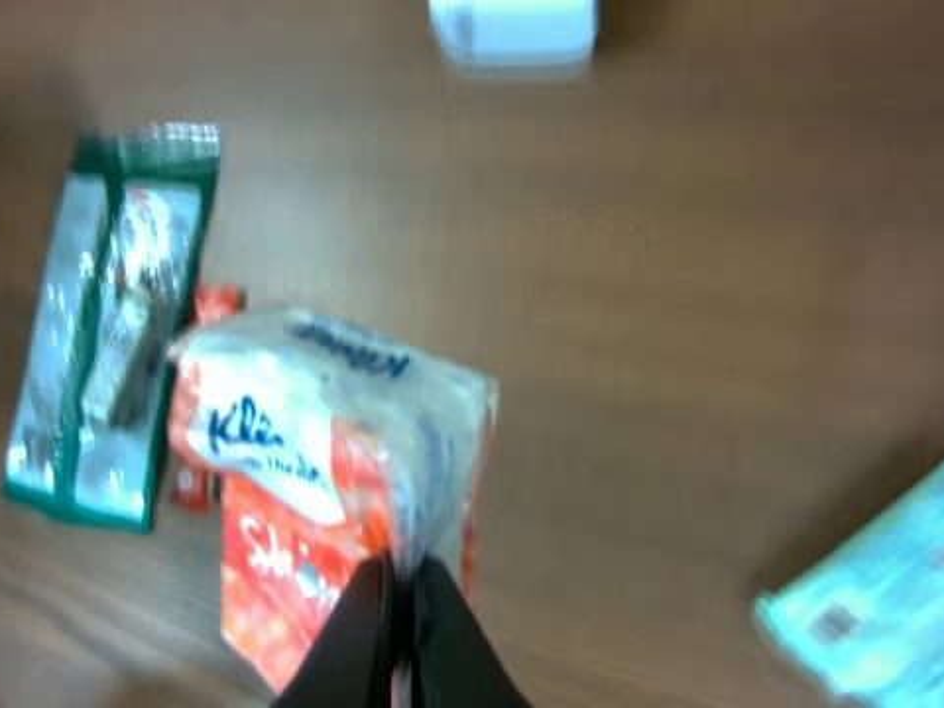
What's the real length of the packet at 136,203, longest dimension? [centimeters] 29.7 cm.
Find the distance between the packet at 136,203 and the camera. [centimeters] 46.1 cm.
